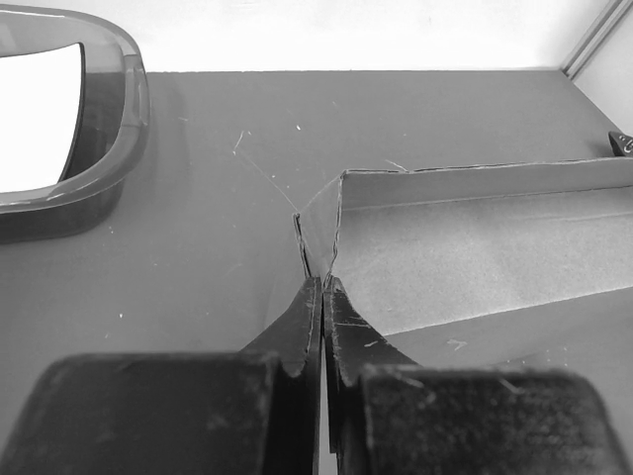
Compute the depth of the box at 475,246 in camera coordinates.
18.0 cm
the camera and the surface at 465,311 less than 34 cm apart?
Yep
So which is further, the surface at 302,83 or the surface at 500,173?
The surface at 302,83
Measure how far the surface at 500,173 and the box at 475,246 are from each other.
3.5 cm
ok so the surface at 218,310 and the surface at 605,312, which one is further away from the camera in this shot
The surface at 218,310
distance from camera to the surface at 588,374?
36.2 cm
